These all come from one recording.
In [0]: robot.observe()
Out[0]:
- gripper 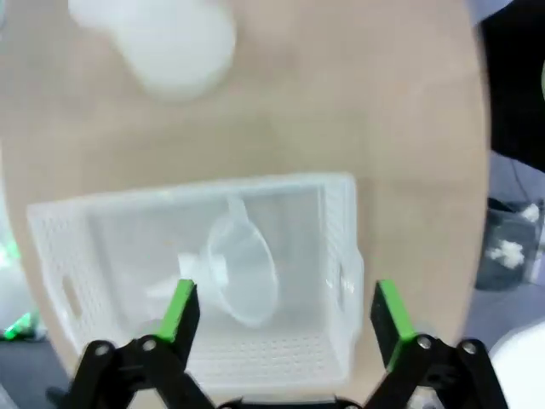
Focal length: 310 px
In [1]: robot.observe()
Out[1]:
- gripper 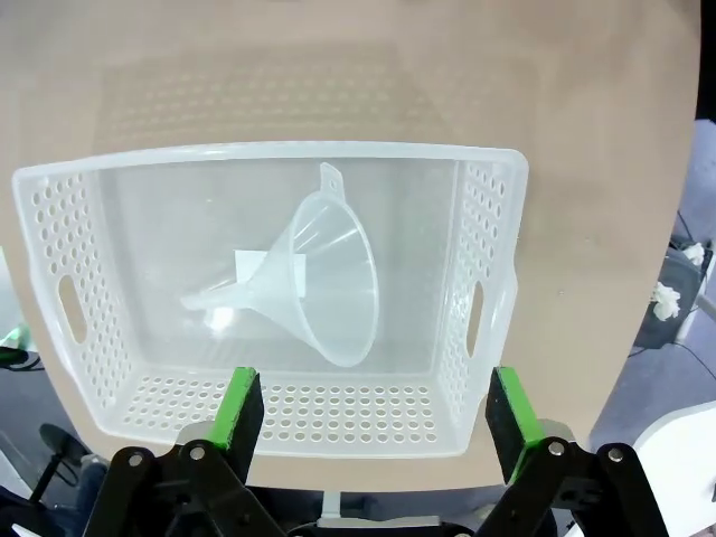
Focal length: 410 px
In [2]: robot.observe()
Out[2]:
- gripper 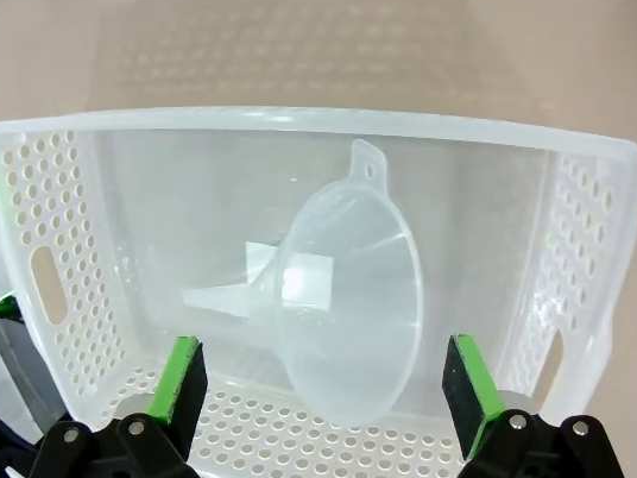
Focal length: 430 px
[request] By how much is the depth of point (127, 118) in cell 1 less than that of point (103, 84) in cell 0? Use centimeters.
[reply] 3.6
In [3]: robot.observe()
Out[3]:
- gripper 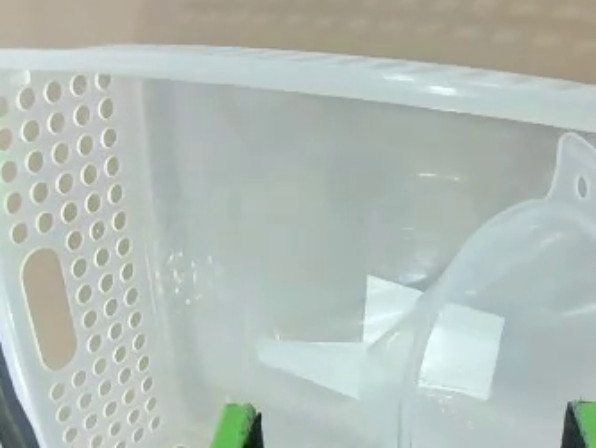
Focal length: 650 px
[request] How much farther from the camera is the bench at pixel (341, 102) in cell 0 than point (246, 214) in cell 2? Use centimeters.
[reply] 4.5
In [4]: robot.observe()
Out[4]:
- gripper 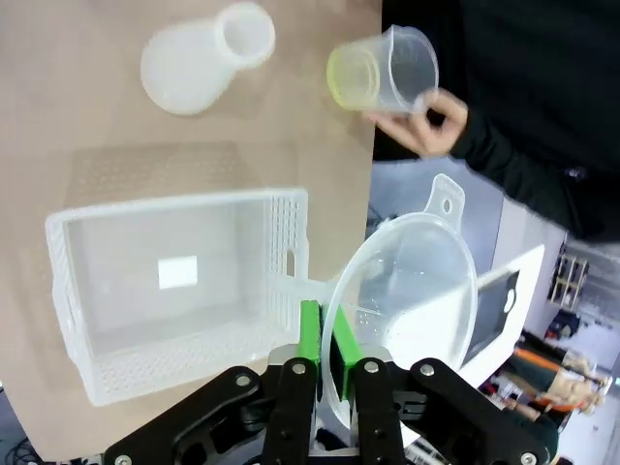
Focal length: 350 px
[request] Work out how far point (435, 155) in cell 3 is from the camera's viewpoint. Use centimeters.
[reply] 19.6
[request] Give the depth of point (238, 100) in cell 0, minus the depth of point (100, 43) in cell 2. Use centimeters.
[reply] 6.3
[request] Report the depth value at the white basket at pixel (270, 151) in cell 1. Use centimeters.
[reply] 17.4
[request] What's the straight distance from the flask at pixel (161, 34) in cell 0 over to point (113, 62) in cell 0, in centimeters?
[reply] 5.8
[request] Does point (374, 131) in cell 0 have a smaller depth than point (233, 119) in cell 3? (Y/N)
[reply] N
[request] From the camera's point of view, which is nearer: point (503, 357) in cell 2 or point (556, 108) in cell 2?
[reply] point (556, 108) in cell 2
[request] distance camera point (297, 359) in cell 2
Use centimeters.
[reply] 26.4
